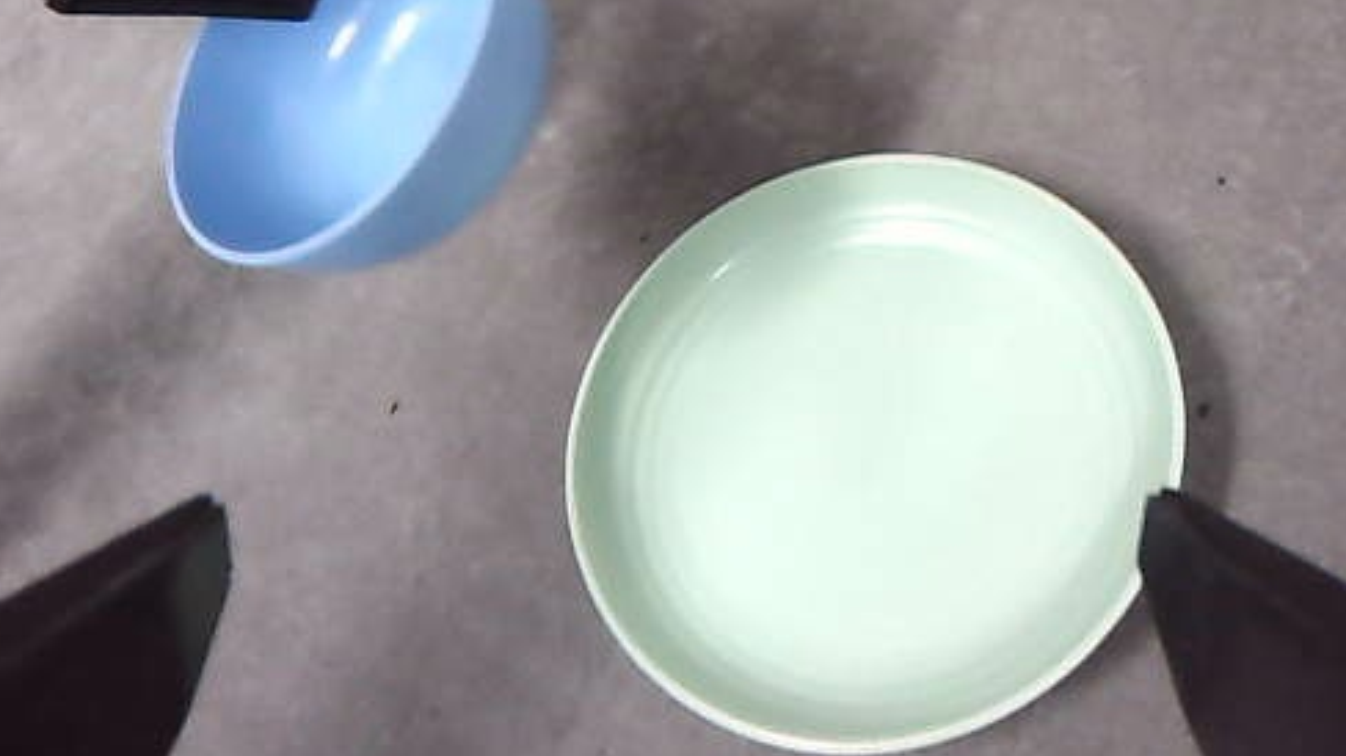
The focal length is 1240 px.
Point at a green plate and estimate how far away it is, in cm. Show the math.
Pixel: (878, 418)
Edges: (764, 741), (977, 164)
Apparent size = √((977 − 764)² + (741 − 164)²) = 615 px
Real size ≈ 19.9 cm
Distance from the camera = focal length × real size ÷ apparent size = 1240 × 19.9 ÷ 615 = 40.1 cm
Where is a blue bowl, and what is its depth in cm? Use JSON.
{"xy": [335, 139], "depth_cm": 44.3}
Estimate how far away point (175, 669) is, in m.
0.111
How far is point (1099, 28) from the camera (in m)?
0.470
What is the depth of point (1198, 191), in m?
0.422
